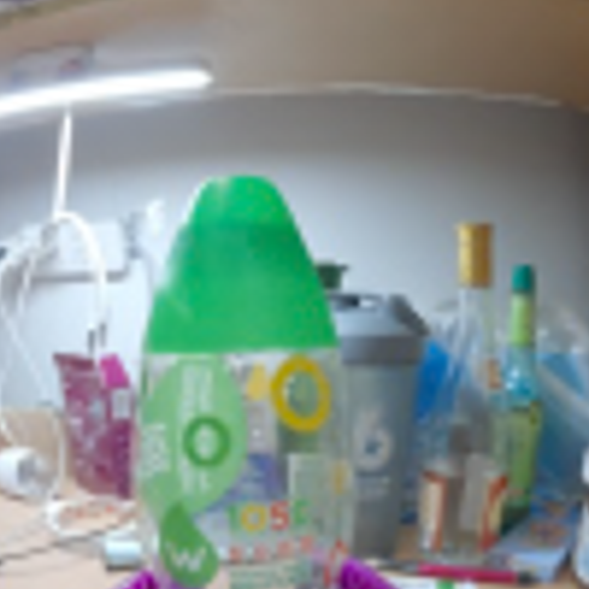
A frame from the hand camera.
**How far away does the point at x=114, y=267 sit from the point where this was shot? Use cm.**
About 69.8 cm

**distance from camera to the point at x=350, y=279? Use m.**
About 0.684 m

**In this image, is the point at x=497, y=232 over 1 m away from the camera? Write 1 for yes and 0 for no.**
0

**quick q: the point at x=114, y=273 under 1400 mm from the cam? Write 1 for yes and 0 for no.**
1

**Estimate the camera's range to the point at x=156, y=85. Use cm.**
About 41.9 cm

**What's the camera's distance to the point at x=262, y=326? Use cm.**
About 10.6 cm

